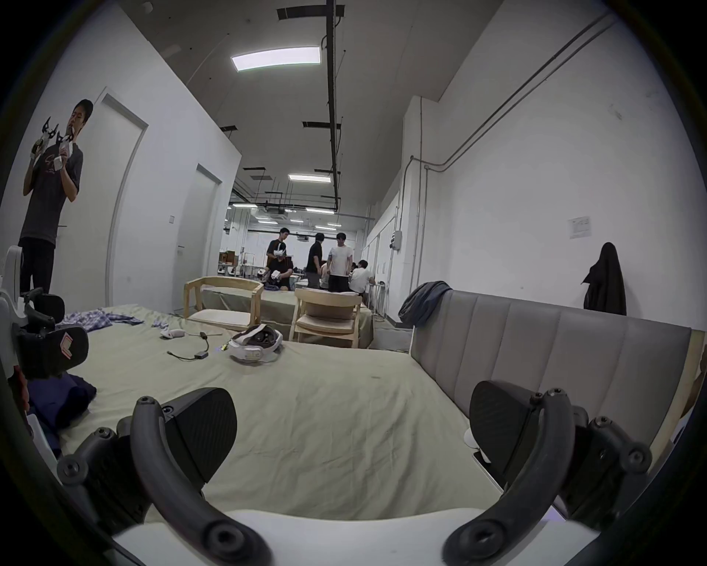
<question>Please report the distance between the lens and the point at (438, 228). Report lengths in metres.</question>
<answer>Its depth is about 3.67 meters.</answer>
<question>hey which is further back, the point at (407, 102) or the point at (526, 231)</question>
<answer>The point at (407, 102), I'd say.</answer>
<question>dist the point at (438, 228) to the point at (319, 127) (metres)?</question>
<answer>The distance is about 4.59 meters.</answer>
